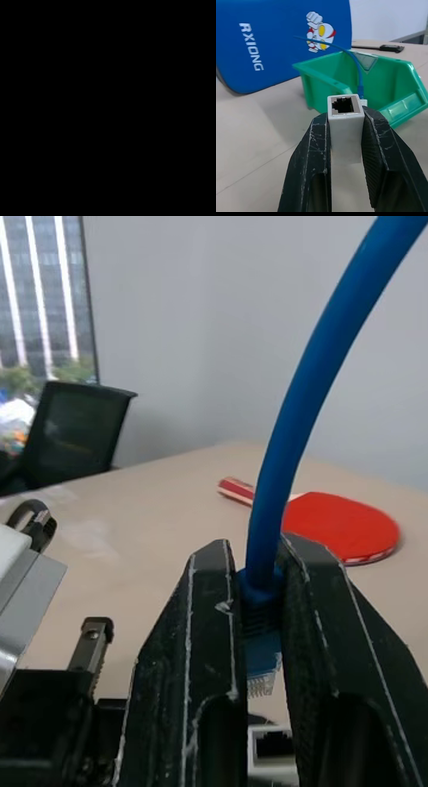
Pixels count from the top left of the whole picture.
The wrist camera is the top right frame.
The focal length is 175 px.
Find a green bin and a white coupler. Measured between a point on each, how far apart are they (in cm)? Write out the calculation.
Green bin: at (403, 104), depth ~ 20.5 cm
White coupler: at (345, 128), depth ~ 8.5 cm
Difference in the image plane ~ 8.1 cm
Depth difference = 20.5 - 8.5 = 12.0 cm
Straight-line distance = sqrt(difference in the image plane**2 + depth difference**2) = sqrt(8.1**2 + 12.0**2) = 14.5 cm
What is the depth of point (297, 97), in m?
0.336
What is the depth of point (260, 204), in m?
0.157
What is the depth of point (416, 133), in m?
0.218
